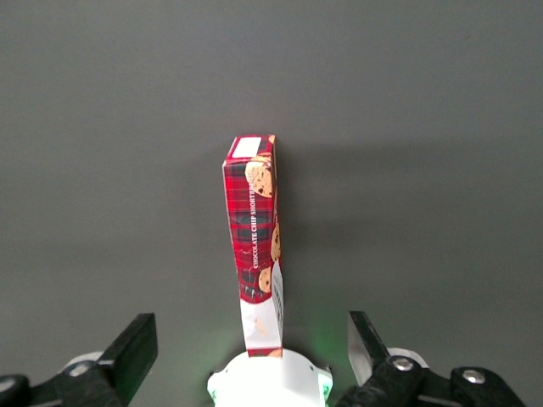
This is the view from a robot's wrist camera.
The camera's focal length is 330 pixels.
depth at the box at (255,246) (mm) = 299
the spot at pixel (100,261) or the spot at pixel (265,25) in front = spot at pixel (265,25)
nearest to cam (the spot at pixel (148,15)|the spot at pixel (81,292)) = spot at pixel (148,15)
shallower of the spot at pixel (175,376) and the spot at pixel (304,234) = spot at pixel (304,234)
